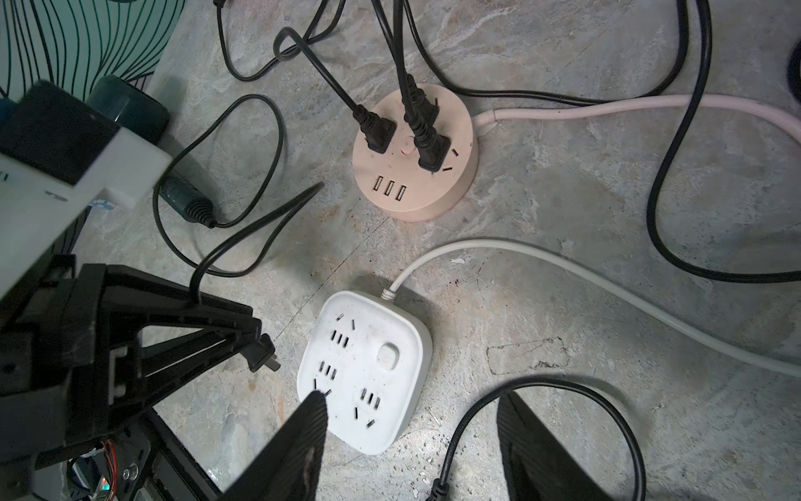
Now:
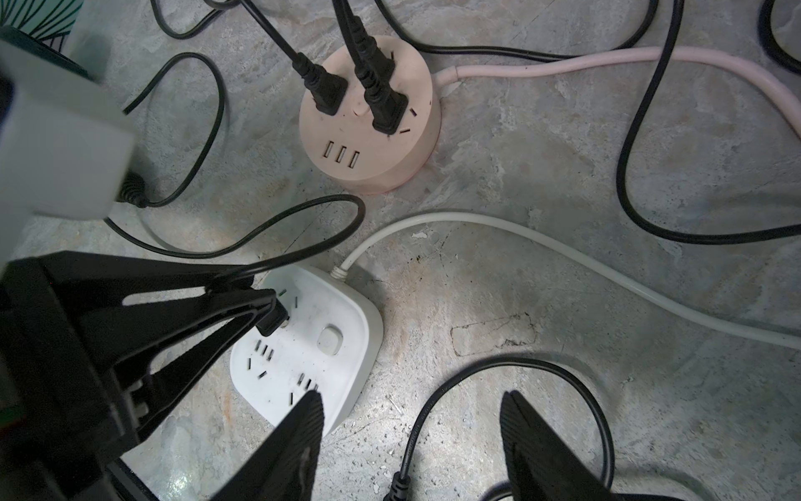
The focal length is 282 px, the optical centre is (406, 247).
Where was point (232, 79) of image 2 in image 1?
[291, 116]
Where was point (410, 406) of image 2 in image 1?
[448, 418]
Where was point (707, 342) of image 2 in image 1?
[739, 374]
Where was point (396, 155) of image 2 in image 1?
[438, 190]
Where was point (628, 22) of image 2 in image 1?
[657, 69]
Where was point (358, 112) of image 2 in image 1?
[405, 152]
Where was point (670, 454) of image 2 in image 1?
[702, 482]
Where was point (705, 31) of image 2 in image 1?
[734, 78]
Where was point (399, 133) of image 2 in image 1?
[442, 171]
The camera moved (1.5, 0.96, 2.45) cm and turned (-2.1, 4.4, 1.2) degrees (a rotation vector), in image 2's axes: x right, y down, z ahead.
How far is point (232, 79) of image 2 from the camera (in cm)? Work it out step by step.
Match in image 1: (291, 116)
Lens distortion: small, but non-square pixels can throw off triangulation
Depth by eye ~ 29.3 cm
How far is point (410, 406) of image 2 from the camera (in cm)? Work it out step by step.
Match in image 1: (448, 418)
Lens distortion: small, but non-square pixels can throw off triangulation
Depth by eye ~ 20.0 cm
